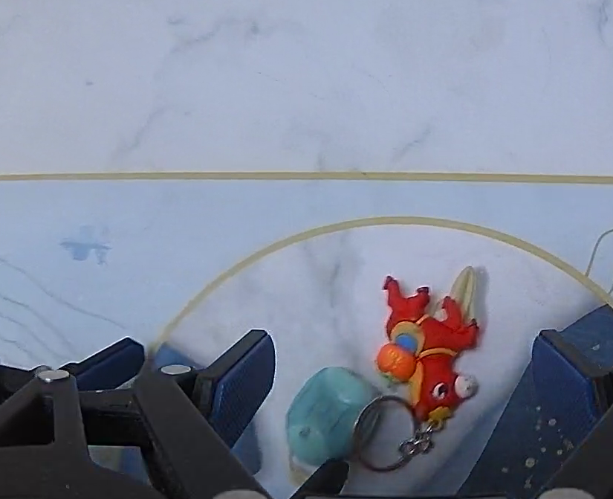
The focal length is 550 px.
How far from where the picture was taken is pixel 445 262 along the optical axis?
22.5 centimetres

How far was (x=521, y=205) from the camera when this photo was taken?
22.1 cm

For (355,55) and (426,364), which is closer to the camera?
(426,364)

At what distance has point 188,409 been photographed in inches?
3.28

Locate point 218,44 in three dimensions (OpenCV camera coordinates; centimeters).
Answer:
(-5.3, -11.6, 30.3)

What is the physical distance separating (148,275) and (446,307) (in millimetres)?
145

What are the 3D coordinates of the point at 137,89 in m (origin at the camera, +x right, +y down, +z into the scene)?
(-0.103, -0.092, 0.312)

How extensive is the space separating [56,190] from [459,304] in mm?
238

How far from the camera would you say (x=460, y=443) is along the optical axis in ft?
0.659

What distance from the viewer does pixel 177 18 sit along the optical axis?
1.060ft

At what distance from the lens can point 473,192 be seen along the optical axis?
9.05 inches

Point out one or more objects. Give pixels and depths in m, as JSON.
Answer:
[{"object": "teal round toy", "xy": [327, 417], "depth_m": 0.199}, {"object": "red fish keychain", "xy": [431, 350], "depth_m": 0.202}, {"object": "marble table", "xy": [409, 8], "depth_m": 0.271}, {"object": "blue-and-white printed mat", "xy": [1, 292], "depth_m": 0.300}]

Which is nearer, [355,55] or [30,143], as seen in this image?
[355,55]

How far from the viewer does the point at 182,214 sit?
0.273 metres

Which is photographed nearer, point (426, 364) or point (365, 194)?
point (426, 364)

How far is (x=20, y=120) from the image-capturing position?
344 millimetres

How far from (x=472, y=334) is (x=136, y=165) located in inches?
7.73

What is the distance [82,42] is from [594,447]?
1.263ft
